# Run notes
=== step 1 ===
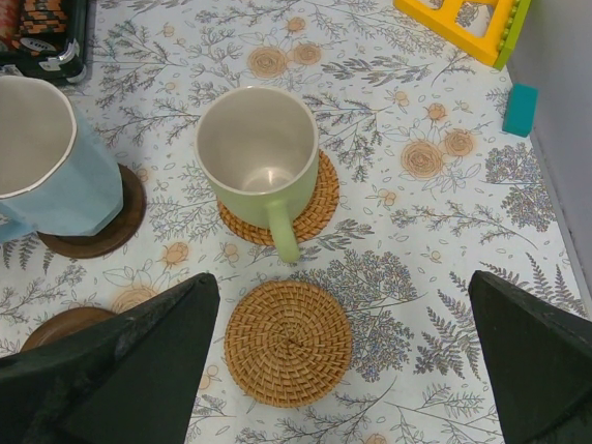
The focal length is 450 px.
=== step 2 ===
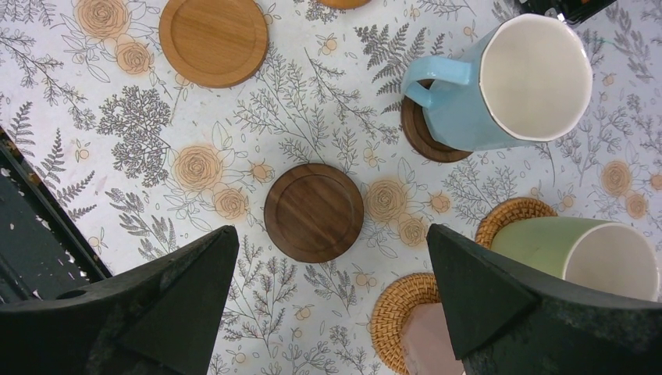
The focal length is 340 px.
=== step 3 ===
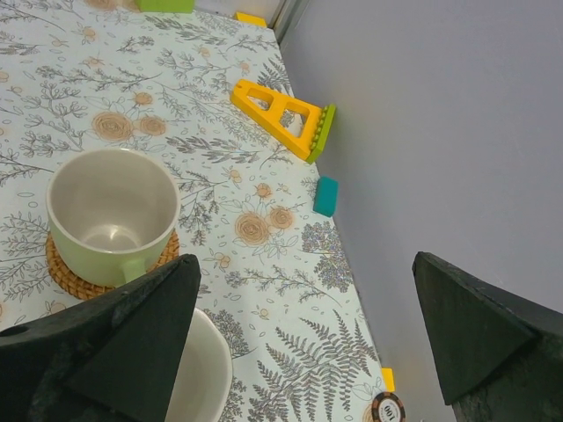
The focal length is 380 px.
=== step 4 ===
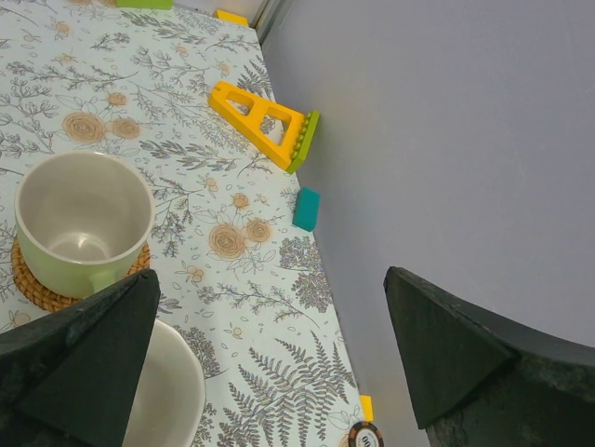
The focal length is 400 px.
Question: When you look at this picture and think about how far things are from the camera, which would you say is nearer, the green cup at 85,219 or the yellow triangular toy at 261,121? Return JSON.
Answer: {"result": "green cup"}

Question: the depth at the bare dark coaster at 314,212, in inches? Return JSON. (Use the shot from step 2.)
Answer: {"result_in": 12.0}

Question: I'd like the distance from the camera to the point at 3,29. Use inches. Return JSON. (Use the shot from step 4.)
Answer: {"result_in": 15.5}

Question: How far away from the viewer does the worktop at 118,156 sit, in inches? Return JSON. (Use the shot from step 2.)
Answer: {"result_in": 11.1}

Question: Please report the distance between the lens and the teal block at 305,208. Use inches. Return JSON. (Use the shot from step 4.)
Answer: {"result_in": 18.7}

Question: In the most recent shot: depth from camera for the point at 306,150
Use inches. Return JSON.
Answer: {"result_in": 19.6}

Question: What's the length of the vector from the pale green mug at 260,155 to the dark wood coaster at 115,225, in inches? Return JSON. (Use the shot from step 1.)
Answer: {"result_in": 5.3}

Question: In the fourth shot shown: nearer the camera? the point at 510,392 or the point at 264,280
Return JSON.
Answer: {"result": "point at 510,392"}

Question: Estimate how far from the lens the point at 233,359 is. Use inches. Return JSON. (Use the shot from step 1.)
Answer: {"result_in": 13.7}

